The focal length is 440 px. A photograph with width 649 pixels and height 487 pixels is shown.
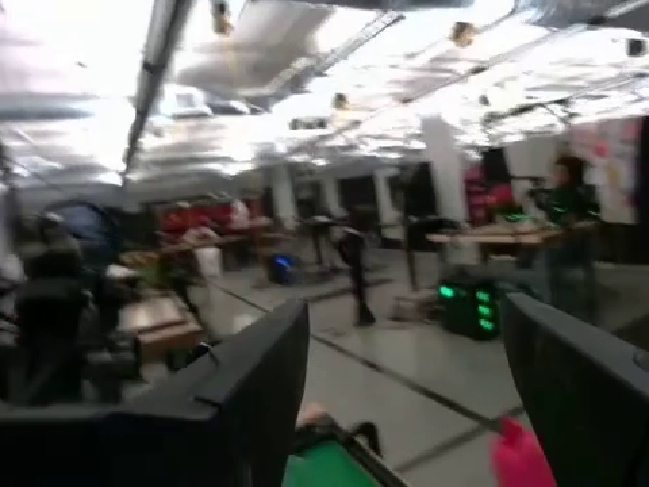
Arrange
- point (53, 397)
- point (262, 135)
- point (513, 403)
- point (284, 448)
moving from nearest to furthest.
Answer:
point (284, 448), point (53, 397), point (513, 403), point (262, 135)

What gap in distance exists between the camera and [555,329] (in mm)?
80

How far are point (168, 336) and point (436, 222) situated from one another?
311.7 centimetres

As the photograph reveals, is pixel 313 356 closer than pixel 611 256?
Yes

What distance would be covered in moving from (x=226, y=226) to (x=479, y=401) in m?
3.972

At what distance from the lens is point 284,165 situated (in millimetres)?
5876

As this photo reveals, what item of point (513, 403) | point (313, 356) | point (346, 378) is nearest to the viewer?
point (513, 403)

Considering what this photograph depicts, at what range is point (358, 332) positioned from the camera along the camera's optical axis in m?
4.348

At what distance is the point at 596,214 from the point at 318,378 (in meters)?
2.705

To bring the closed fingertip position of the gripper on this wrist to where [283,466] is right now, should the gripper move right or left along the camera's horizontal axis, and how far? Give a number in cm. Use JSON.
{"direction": "left", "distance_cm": 2.7}

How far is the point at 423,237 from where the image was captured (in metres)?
4.541

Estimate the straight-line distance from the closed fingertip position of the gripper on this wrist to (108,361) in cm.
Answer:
46.8

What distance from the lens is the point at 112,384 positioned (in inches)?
19.22

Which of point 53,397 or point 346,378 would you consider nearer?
point 53,397

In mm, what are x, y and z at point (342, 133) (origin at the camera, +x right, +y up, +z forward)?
(246, 1423, 5648)

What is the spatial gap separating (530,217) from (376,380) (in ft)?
6.255

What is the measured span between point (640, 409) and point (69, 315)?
0.537m

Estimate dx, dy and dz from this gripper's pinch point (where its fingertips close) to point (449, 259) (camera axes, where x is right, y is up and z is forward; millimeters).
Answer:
(1206, -133, 4091)

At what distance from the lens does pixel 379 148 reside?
558.0 cm

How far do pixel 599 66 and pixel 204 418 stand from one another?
17.988 ft

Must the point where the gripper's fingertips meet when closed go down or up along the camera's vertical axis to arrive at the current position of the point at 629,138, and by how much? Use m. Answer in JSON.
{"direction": "up", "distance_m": 1.160}

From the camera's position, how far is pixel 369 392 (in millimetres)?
2996

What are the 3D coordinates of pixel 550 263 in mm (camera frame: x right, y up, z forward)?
(1771, -153, 3286)

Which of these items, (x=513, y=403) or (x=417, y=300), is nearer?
(x=513, y=403)

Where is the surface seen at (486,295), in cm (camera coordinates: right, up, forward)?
(136.6, -43.8, 359.9)

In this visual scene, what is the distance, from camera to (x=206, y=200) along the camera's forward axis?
5.625 metres

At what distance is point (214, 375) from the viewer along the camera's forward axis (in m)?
0.067
